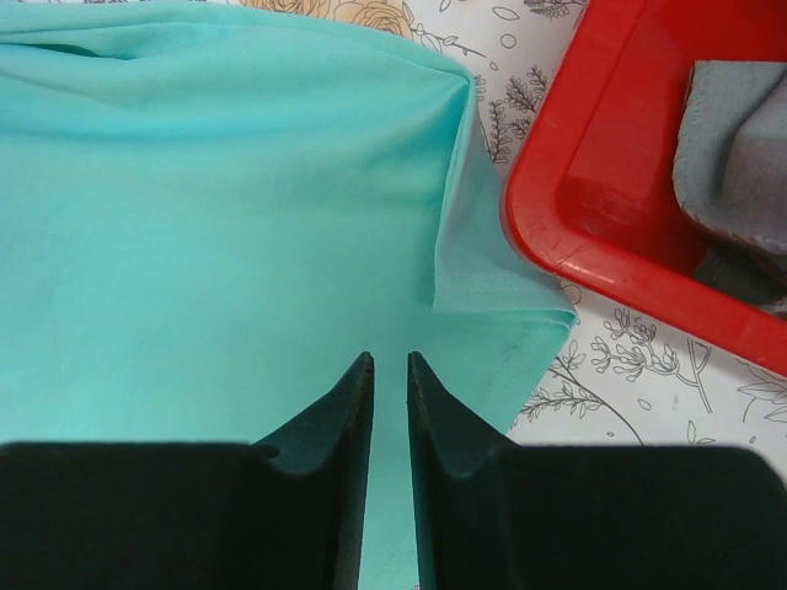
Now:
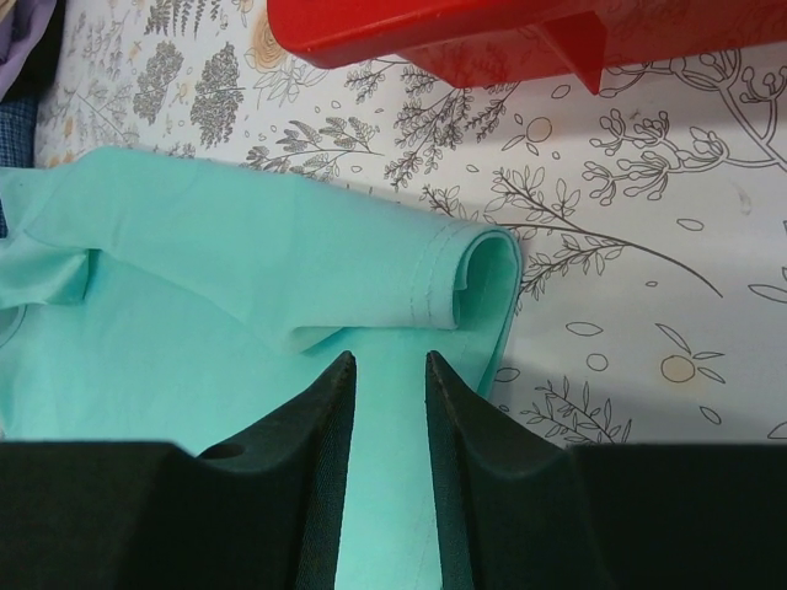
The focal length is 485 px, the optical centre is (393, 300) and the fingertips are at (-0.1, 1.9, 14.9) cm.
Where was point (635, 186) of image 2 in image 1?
[621, 367]
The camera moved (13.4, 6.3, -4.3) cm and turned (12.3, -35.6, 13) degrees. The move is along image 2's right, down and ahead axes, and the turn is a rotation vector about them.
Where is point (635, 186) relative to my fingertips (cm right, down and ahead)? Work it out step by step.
Match in image 1: (621, 367)
Lens distortion: small
With the camera's turn undone = (621, 367) rotated by (-12.3, 35.6, -13) degrees = (1355, 430)
Shift in x = 1355 - 635 = 720 px
Pixels from centre = 1355 - 393 = 962 px
Depth = (focal length * move right - pixels from centre * move ahead) / shift = (485 * 13.4 - 962 * (-4.3)) / 720 = (6499 - (-4136.6)) / 720 = 10635.6 / 720 = 14.8 cm
Right of the camera = (x - centre x) * depth / focal length = (635 - 393) * 14.8 / 485 = 7.4 cm
Down from the camera = (y - centre y) * depth / focal length = (186 - 300) * 14.8 / 485 = -3.5 cm
Offset = (right, down, depth) - fingertips = (7.4, -3.5, 14.8) - (-0.1, 1.9, 14.9) = (7.5, -5.4, -0.1) cm
Is that point where the fingertips would close? no
